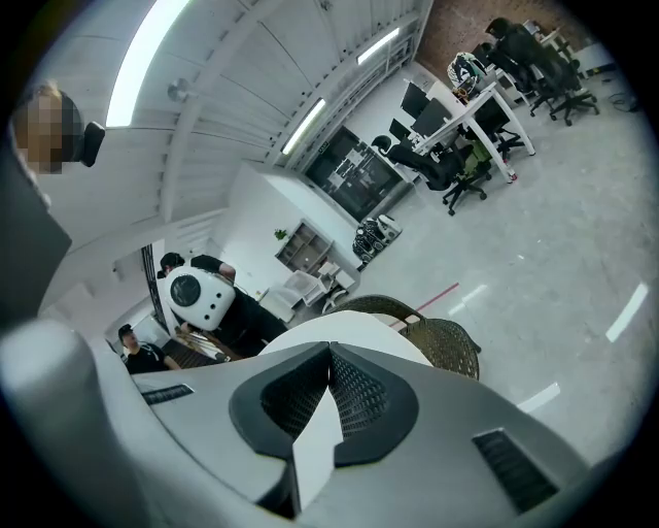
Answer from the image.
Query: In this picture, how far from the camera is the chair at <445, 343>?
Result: about 33.2 centimetres
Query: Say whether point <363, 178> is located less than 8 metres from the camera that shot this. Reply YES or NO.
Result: YES
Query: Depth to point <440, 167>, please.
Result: about 102.7 centimetres
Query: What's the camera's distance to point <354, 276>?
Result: about 207.1 centimetres
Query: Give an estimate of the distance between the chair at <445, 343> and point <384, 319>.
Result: about 83.8 centimetres
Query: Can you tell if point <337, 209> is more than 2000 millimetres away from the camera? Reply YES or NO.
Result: YES
